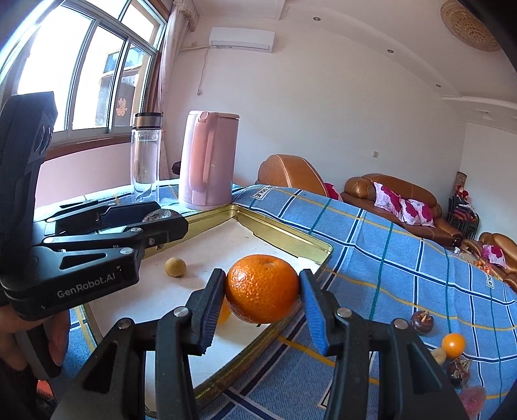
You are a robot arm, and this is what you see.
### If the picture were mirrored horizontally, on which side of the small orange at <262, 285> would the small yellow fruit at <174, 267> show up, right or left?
right

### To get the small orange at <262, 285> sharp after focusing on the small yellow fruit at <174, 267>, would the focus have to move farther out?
no

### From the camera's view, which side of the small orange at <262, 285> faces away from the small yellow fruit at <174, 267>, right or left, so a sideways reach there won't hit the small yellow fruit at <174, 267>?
right

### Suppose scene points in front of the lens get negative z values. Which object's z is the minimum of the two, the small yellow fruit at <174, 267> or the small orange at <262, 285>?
the small yellow fruit

